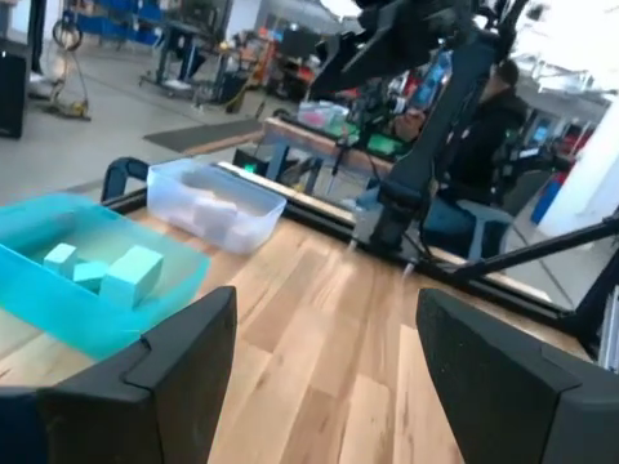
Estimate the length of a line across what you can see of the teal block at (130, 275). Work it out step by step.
Actual span ≈ 4.1 cm
Opposite edges: (109, 265), (152, 287)
Span in pixels = sqrt((152 - 109)^2 + (287 - 265)^2) = 48 px
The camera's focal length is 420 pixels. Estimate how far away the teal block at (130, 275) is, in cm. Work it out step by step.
Distance from the camera = focal length * actual span / span in pixels = 420 * 4.1 / 48 = 35.9 cm
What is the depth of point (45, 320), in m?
0.341
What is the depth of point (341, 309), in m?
0.541
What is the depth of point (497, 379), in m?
0.072
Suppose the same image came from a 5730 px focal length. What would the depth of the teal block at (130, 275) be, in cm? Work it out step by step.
Distance from the camera = focal length * actual span / span in pixels = 5730 * 4.1 / 48 = 489.4 cm
